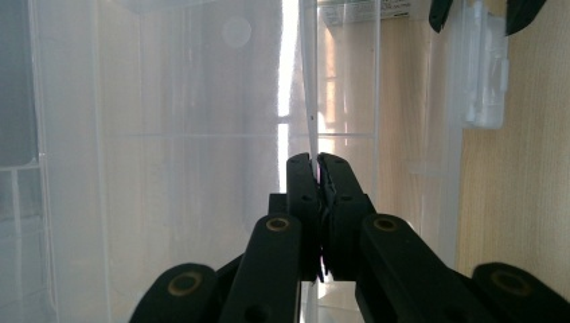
Which is further off, point <198, 193> or point <465, 221>?
In this photo, of point <198, 193> and point <465, 221>, the more distant one is point <198, 193>.
Depth of point <481, 20> from the viewer?
From the viewpoint of this photo, point <481, 20> is 15.2cm away.
Give the depth of point <426, 225> relative to the camera.
Point <426, 225> lies at roughly 25.3cm from the camera.
Estimate how far from the lens point <262, 255> is.
Looking through the camera, point <262, 255> is about 6.4cm away.
Given point <554, 240> and point <503, 46>, return the one farther from the camera.
Between point <503, 46> and point <554, 240>, the one that lies farther from the camera is point <554, 240>.
Please compute the straight-line distance between point <465, 221> and point <262, 255>.
The distance of point <465, 221> from point <262, 255> is about 23.9cm.
Work out how far point <554, 240> is from point <198, 193>.
The 3D distance between point <554, 240> and point <198, 193> comes to 30.3cm.
